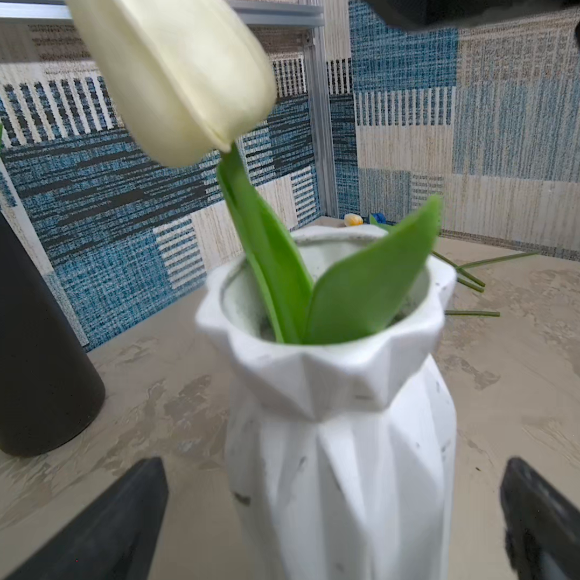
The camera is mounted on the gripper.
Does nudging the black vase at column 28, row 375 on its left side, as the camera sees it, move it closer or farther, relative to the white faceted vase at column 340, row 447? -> closer
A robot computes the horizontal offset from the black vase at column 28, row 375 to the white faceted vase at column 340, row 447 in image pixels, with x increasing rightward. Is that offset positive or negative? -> positive
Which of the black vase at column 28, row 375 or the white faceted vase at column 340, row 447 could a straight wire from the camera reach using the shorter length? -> the white faceted vase
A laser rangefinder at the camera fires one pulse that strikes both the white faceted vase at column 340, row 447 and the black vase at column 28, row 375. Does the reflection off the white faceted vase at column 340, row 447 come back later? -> no
